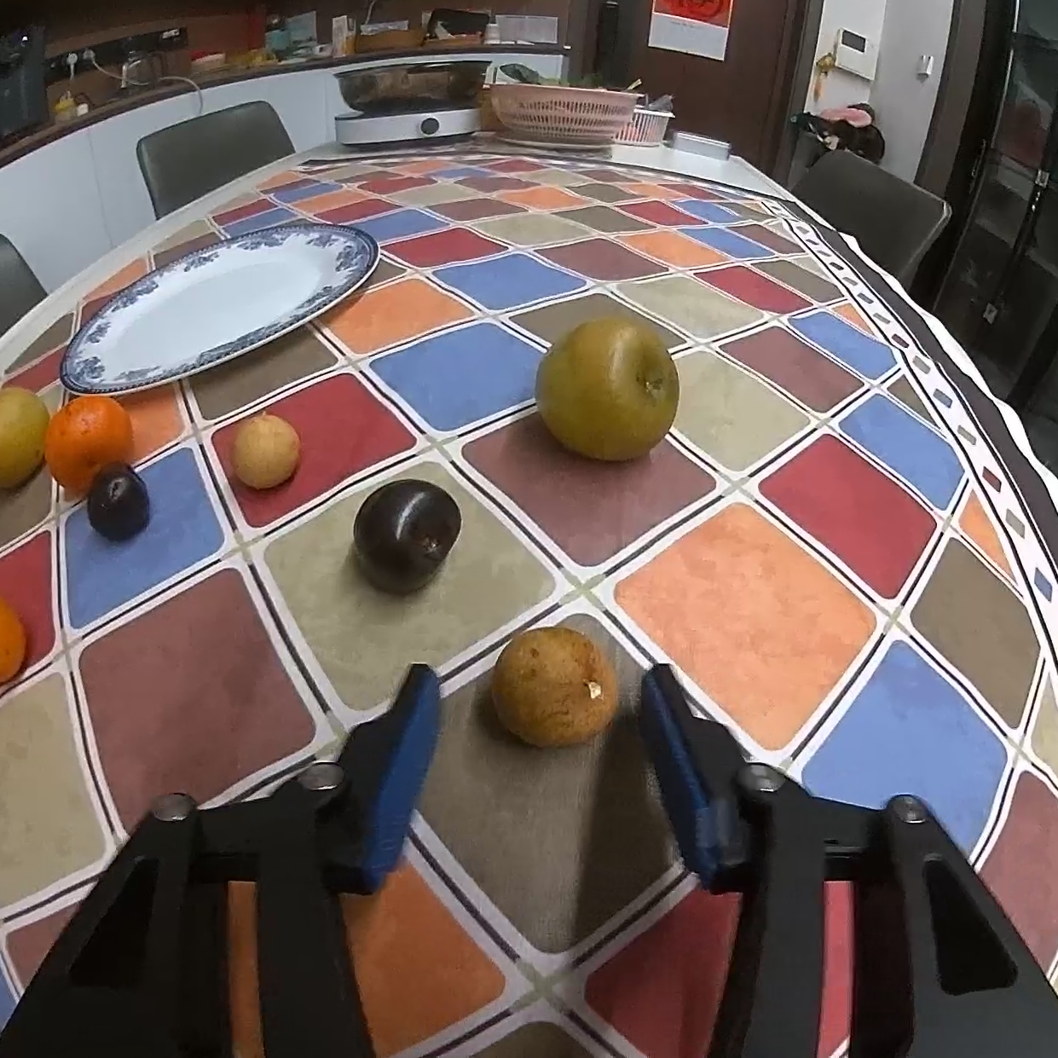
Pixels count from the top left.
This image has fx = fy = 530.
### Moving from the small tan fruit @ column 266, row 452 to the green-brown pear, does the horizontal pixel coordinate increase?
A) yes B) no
A

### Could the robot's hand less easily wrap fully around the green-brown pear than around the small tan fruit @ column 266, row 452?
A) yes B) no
A

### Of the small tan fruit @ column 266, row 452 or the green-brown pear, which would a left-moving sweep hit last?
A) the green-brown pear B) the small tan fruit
B

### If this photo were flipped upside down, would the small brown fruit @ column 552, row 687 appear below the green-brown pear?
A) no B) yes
A

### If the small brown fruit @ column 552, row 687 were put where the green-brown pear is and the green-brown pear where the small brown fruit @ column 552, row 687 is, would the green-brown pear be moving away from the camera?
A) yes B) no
B

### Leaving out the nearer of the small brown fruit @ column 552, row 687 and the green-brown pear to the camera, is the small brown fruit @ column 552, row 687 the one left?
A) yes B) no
B

